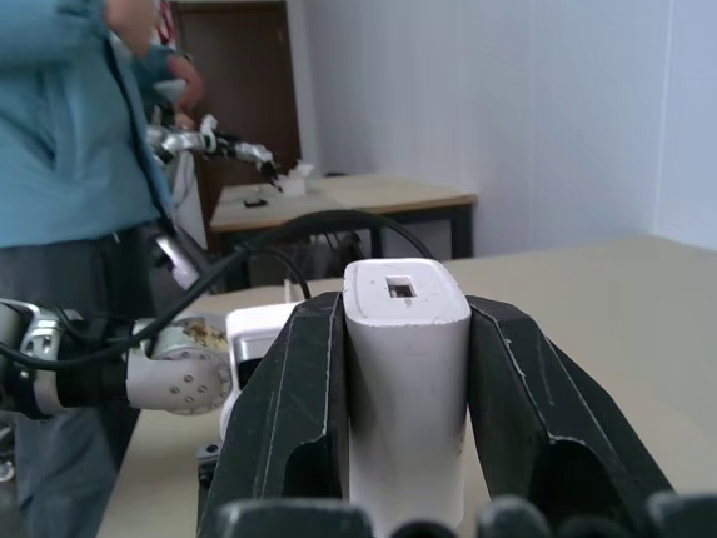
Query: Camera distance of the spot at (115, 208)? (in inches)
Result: 34.5 inches or so.
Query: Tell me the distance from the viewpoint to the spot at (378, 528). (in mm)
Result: 97 millimeters from the camera.
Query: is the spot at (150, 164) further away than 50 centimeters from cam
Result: yes
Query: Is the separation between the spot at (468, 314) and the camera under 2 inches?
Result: no
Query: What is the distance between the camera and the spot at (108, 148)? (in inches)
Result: It's about 34.1 inches away.
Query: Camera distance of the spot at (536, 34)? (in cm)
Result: About 99.5 centimeters.
